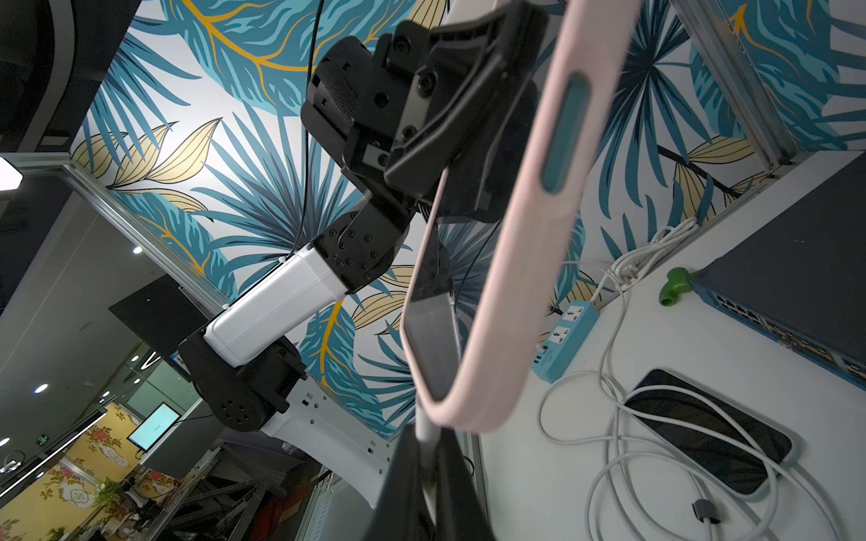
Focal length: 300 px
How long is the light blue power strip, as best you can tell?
0.161 metres
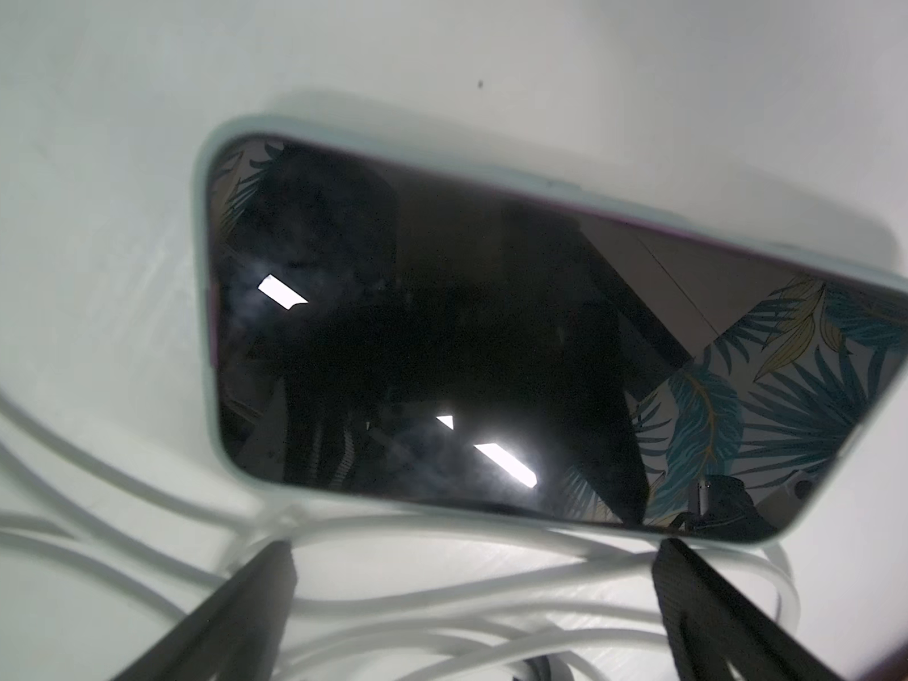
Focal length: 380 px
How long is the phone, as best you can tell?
0.160 metres
